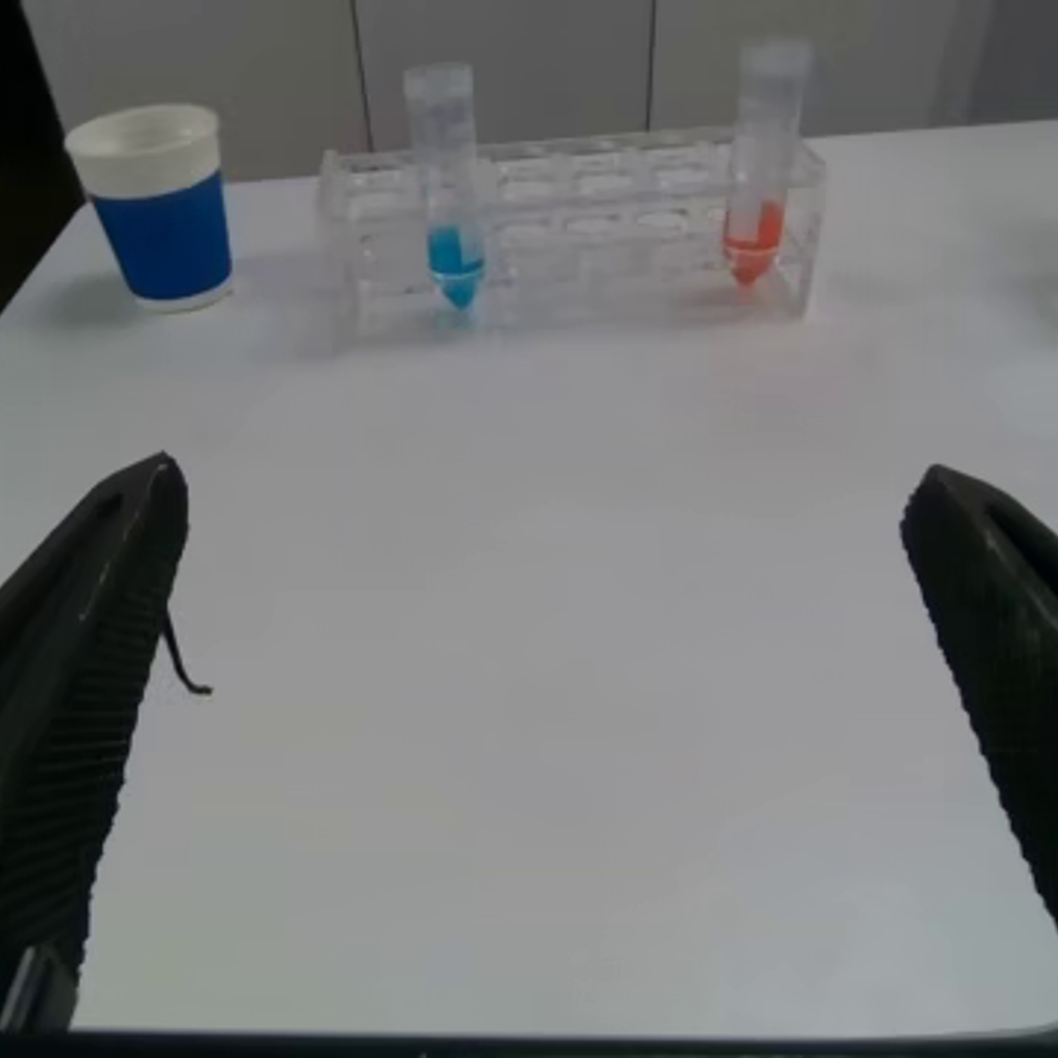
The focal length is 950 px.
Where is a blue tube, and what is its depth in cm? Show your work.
Pixel: (448, 201)
Opposite edges: (436, 64), (460, 313)
Size in pixels = √((460 - 436)² + (313 - 64)²) = 250 px
Physical size ≈ 11.4 cm
Distance = focal length · physical size / size in pixels = 950 · 11.4 / 250 = 43.3 cm
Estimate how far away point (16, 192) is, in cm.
283.2
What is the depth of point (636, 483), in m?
0.385
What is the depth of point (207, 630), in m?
0.342
